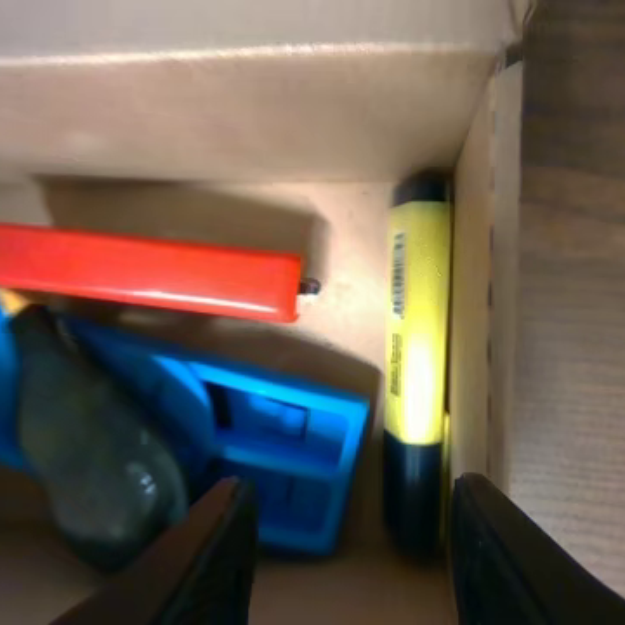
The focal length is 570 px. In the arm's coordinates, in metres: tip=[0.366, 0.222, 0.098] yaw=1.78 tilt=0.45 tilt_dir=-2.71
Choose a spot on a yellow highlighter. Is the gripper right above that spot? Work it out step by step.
Yellow highlighter: pixel (415, 427)
Going straight down, the gripper lands at: (382, 418)
Offset right in the image ≈ 0.011 m
Offset up in the image ≈ -0.001 m
Image right, in the arm's axes = (cos(yaw), sin(yaw)) = (cos(1.78), sin(1.78)) = (-0.208, 0.978)
Image up, in the arm's axes = (-sin(yaw), cos(yaw)) = (-0.978, -0.208)
Move = offset right * image right + offset up * image up = 0.011 * (-0.208, 0.978) + (-0.001) * (-0.978, -0.208) = (-0.001, 0.011) m
New position = tip + move = (0.366, 0.222) + (-0.001, 0.011) = (0.365, 0.233) m
Length of the move = sqrt((-0.001)^2 + 0.011^2) = 0.011 m
Lined up (within 0.02 m)? 0.011 < 0.02, so yes
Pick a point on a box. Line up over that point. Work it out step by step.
Box: pixel (226, 122)
Going straight down, the gripper lands at: (382, 418)
Offset right in the image ≈ -0.037 m
Offset up in the image ≈ 0.082 m
Image right, in the arm's axes = (cos(yaw), sin(yaw)) = (cos(1.78), sin(1.78)) = (-0.208, 0.978)
Image up, in the arm's axes = (-sin(yaw), cos(yaw)) = (-0.978, -0.208)
Move = offset right * image right + offset up * image up = -0.037 * (-0.208, 0.978) + 0.082 * (-0.978, -0.208) = (-0.073, -0.053) m
New position = tip + move = (0.366, 0.222) + (-0.073, -0.053) = (0.293, 0.169) m
Length of the move = sqrt((-0.073)^2 + (-0.053)^2) = 0.090 m
Lined up to begin with (within 0.02 m)? 0.090 >= 0.02, so no
